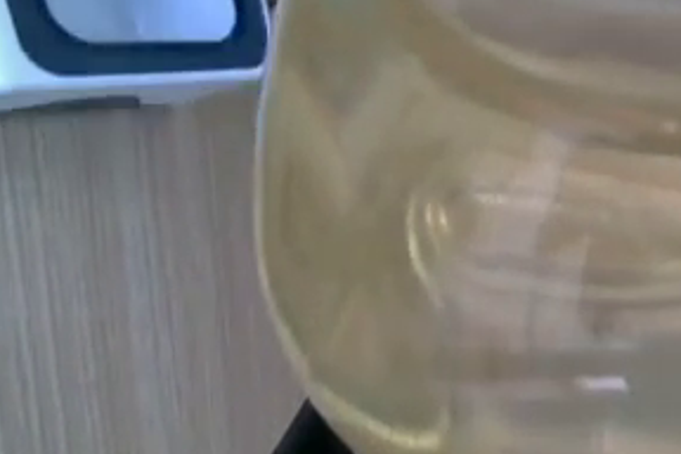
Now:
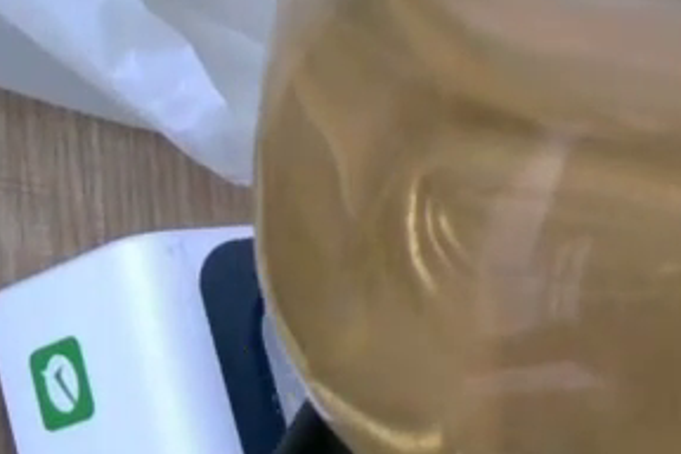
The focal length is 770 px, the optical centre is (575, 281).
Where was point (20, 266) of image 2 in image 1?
out of view
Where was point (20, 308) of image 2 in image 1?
out of view
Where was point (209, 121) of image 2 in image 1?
out of view
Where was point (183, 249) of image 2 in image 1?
out of view
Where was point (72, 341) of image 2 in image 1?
out of view
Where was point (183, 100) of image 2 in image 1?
out of view
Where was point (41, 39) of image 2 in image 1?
out of view
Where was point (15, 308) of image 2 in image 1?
out of view
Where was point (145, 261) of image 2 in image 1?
out of view
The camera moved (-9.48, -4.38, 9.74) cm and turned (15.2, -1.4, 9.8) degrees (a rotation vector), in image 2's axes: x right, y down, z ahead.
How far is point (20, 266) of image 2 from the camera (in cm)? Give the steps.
Same point in image 1: out of view, so can't triangulate
Depth by eye ~ 19.7 cm
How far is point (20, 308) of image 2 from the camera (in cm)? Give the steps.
Same point in image 1: out of view, so can't triangulate
Depth by eye ~ 16.8 cm
